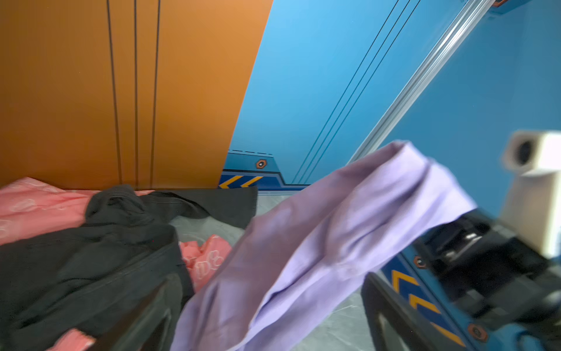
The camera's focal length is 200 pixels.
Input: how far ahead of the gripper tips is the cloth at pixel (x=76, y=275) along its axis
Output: 0.149 m
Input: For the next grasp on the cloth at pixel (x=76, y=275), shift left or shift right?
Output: left
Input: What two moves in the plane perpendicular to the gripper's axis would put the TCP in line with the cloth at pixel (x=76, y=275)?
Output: 0.308 m left, 0.185 m down
